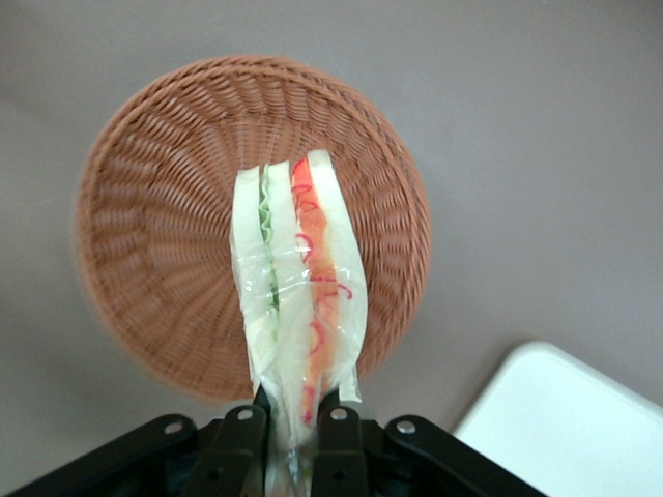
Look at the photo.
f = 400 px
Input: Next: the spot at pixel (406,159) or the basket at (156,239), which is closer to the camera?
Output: Looks like the spot at pixel (406,159).
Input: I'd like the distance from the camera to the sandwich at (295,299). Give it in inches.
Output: Estimated at 6.3in.
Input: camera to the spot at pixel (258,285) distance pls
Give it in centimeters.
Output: It's roughly 16.6cm from the lens.
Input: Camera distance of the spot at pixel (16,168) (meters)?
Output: I'd say 0.374m.
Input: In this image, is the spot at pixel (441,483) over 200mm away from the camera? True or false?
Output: False.
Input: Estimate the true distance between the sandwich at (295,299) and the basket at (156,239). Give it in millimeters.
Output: About 261mm, straight-line.
